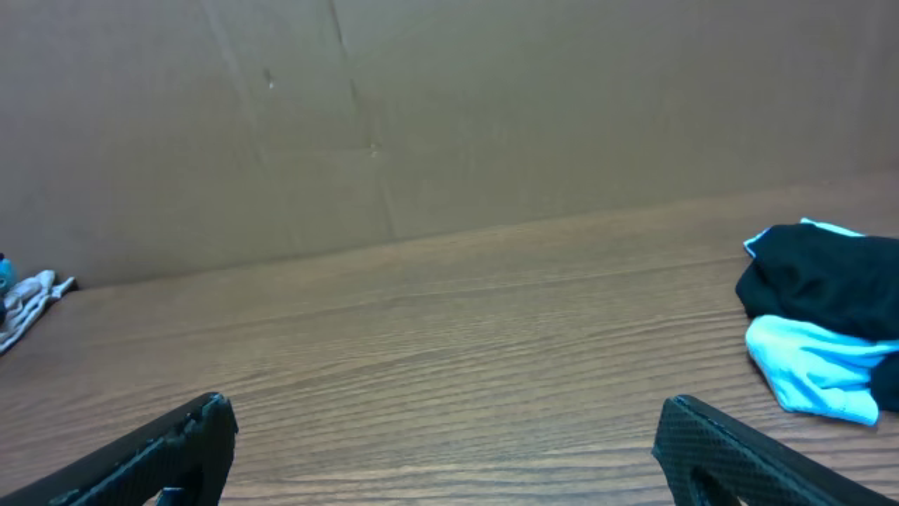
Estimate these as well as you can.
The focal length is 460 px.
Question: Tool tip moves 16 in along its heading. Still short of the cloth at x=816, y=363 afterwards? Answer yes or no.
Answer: No

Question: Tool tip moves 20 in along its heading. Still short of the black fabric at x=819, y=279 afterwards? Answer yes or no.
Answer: No

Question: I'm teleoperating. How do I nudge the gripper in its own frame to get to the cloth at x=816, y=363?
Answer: Right: 0.237 m, down: 0.115 m, forward: 0.164 m

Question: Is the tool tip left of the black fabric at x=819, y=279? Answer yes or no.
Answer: Yes

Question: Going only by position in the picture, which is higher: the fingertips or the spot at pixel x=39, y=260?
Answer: The spot at pixel x=39, y=260

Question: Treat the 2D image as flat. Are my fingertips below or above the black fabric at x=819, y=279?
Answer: Below

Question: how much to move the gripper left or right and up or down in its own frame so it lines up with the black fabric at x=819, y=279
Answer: Right: 0.276 m, down: 0.087 m

